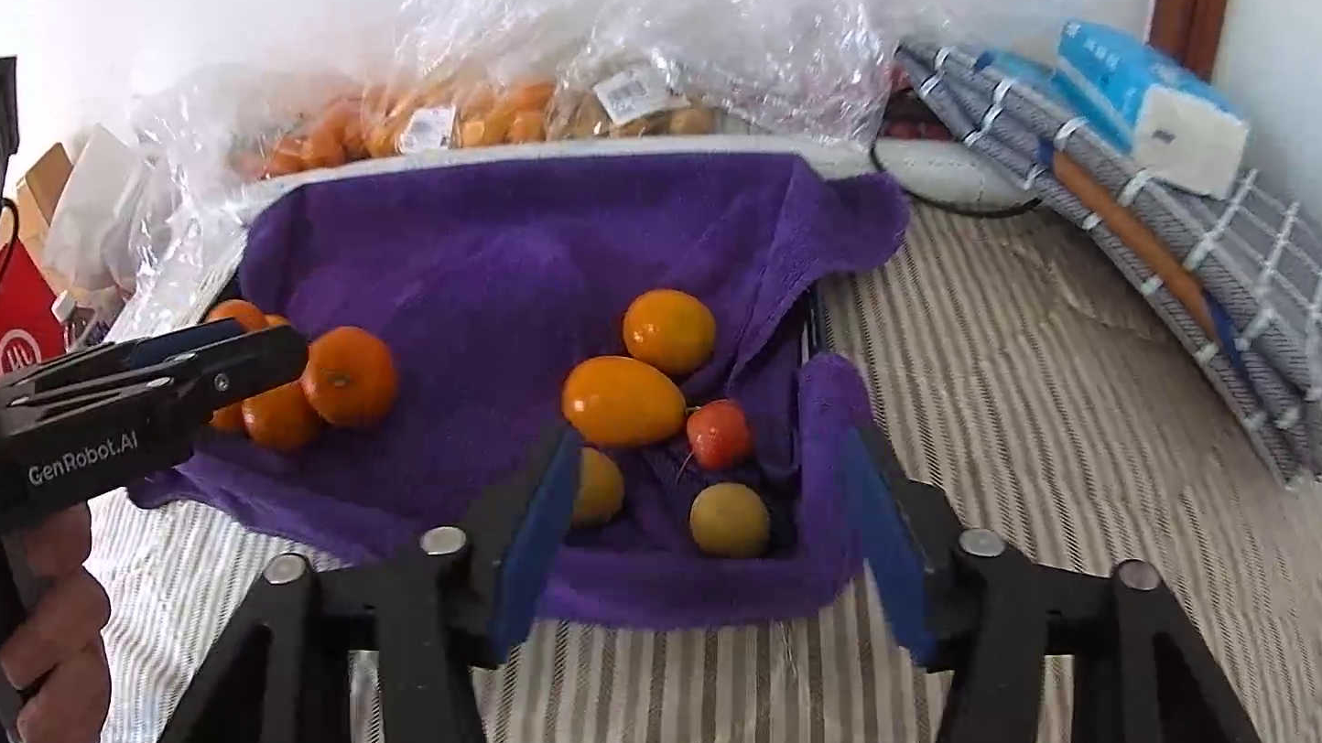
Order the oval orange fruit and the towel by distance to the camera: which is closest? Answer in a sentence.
The oval orange fruit sits closer.
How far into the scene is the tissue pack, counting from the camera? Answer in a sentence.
I'd say 23.1 cm.
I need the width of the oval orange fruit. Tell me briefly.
4.2 cm or so.
